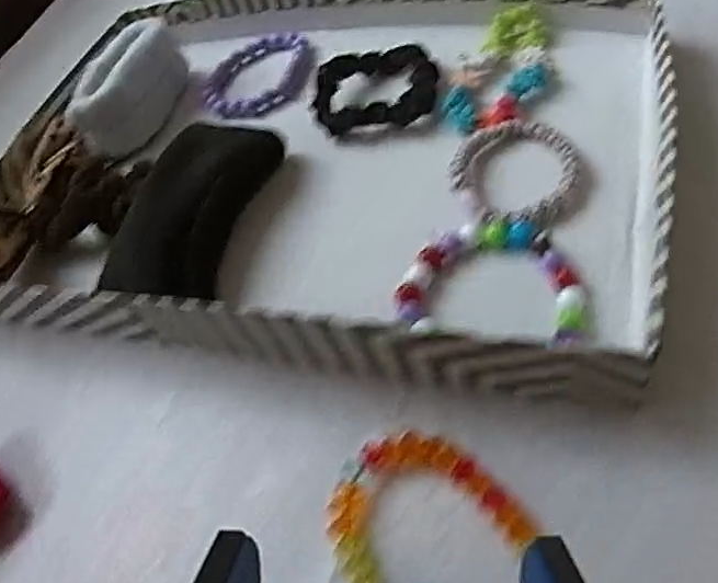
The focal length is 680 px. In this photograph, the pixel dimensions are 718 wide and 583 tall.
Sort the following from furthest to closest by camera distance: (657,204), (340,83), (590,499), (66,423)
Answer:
(340,83)
(66,423)
(657,204)
(590,499)

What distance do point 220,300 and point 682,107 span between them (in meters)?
0.22

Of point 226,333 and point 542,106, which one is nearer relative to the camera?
point 226,333

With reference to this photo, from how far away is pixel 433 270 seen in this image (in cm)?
24.7

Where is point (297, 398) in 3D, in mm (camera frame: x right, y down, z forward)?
(-22, 37, 233)

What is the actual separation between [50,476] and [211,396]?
0.249ft

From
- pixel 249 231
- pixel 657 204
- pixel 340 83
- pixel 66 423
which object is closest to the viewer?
pixel 657 204

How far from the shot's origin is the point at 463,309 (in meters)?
0.23

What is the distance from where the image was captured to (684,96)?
281 mm

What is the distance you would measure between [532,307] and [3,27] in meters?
0.64

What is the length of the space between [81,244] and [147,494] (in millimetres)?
144

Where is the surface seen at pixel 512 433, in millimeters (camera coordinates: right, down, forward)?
(49, 45, 206)

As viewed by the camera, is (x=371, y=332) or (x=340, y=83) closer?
(x=371, y=332)

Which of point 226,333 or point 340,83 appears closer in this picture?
point 226,333

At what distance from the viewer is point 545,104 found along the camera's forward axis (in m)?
0.29

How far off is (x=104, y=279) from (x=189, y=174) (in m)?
0.06

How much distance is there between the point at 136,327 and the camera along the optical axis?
251mm

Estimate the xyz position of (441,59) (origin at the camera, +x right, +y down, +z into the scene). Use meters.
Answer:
(0.041, -0.120, 0.331)

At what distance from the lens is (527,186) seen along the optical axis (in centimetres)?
26.5

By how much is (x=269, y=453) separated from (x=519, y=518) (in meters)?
0.09

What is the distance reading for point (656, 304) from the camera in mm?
184

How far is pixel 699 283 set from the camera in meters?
0.22

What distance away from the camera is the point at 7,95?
46.0 cm
